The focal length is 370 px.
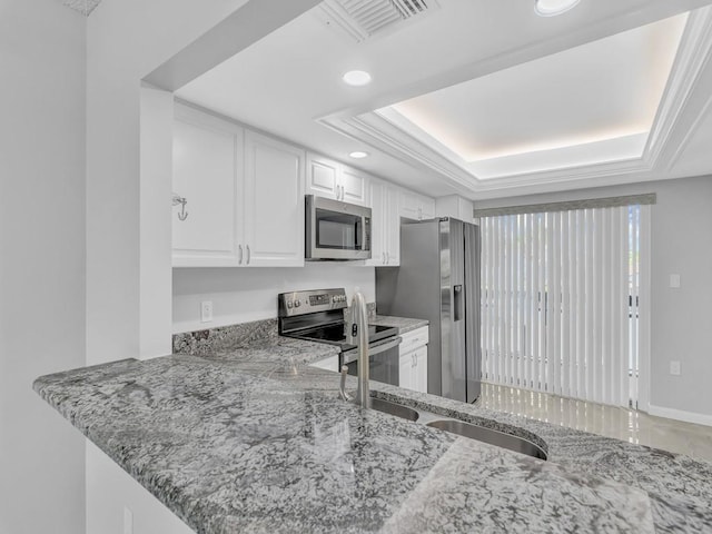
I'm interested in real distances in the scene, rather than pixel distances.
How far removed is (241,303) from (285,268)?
1.54ft

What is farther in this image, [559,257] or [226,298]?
[559,257]

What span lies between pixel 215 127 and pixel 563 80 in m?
2.07

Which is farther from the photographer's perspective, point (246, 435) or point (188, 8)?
point (188, 8)

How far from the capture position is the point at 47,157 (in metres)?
1.44

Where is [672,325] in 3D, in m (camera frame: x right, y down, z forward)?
(3.05, 0.56, 3.54)

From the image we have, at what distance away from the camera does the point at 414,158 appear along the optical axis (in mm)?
2758

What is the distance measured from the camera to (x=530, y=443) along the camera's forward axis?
1068mm

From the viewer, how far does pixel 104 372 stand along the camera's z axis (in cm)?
111

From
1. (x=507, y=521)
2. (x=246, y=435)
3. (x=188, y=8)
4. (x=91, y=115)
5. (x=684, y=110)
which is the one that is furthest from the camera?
(x=684, y=110)

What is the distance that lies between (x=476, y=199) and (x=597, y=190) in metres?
1.23

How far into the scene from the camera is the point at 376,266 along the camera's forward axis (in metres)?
3.51

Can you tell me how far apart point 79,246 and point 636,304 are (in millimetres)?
4530

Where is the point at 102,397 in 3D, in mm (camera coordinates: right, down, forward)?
(-621, 321, 901)

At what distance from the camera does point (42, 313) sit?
144 cm

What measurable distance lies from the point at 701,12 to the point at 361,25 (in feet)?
4.51

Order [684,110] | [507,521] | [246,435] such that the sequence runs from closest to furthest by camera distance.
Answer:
[507,521] → [246,435] → [684,110]

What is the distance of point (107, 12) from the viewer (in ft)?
4.58

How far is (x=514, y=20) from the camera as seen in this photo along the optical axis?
1.20 metres

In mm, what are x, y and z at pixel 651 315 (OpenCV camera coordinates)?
(2914, 477, 3625)

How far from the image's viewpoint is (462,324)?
3.66 metres

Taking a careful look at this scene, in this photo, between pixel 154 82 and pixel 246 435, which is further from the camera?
pixel 154 82

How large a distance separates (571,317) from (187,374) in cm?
402
